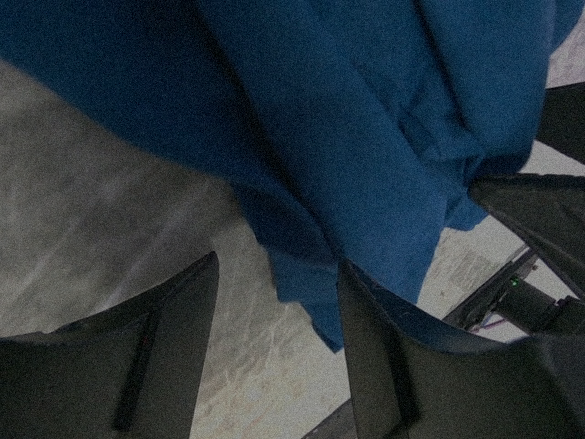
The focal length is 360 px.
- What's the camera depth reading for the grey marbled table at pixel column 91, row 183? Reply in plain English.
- I'd say 0.110 m.
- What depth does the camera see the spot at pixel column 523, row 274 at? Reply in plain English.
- Looks like 0.565 m.
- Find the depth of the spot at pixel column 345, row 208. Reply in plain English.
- 0.132 m, roughly.
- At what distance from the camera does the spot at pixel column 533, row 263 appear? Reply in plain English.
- 0.565 m from the camera.
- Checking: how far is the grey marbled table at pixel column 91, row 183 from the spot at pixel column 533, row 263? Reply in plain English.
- 0.644 m
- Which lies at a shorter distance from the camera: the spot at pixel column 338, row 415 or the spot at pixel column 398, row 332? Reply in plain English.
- I'd say the spot at pixel column 398, row 332.
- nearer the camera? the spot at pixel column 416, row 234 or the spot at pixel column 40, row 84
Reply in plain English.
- The spot at pixel column 40, row 84, it seems.
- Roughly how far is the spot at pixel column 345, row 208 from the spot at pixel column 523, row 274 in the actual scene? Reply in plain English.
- I get 0.564 m.
